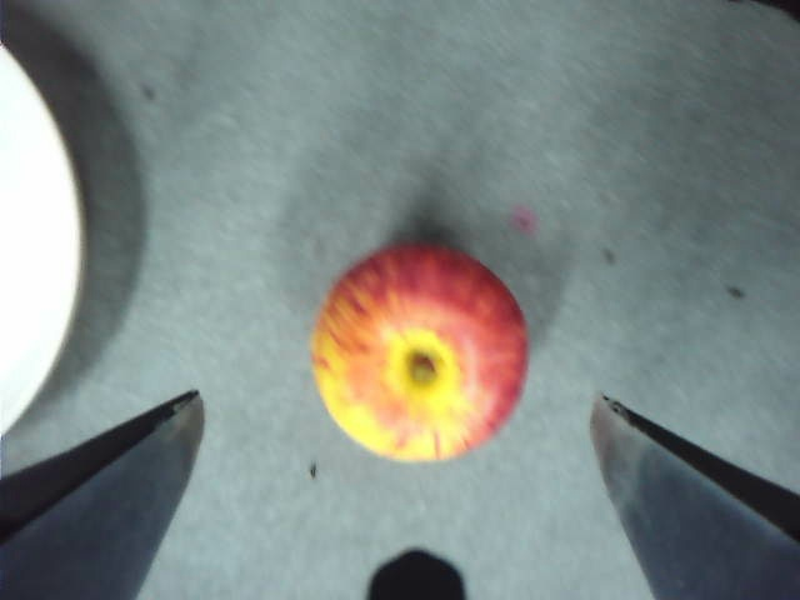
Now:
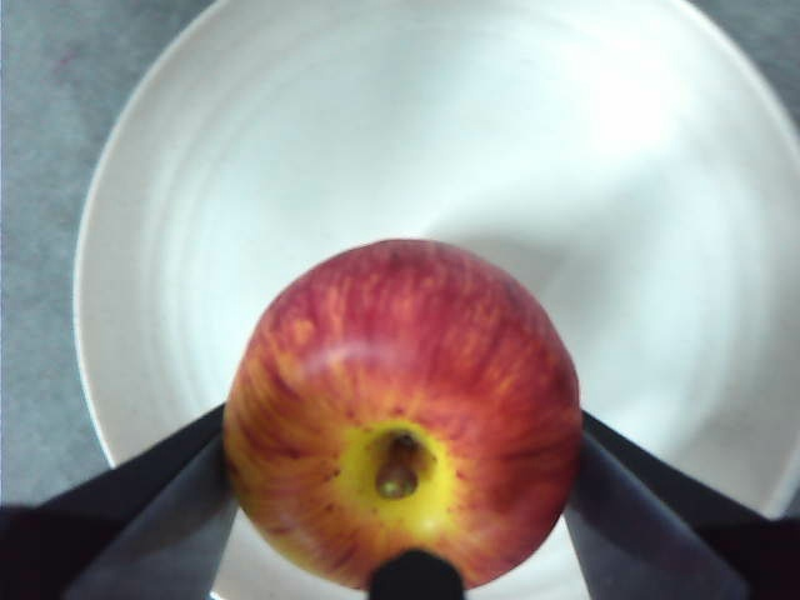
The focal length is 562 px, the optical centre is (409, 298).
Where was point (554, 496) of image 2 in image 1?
on the gripper
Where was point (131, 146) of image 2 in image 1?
out of view
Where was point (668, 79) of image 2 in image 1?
out of view
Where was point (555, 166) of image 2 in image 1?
out of view
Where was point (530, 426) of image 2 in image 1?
moved
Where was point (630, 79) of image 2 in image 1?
out of view
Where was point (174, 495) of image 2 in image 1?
on the gripper
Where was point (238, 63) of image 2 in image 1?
out of view
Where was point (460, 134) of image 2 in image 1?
out of view
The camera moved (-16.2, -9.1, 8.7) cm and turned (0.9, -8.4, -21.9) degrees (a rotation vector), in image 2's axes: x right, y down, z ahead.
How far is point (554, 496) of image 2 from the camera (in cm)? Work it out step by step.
In image 1: it moves with the camera, so can't triangulate
Depth ~ 9.6 cm
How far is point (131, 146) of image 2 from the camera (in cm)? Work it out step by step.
In image 1: out of view, so can't triangulate
Depth ~ 18.3 cm
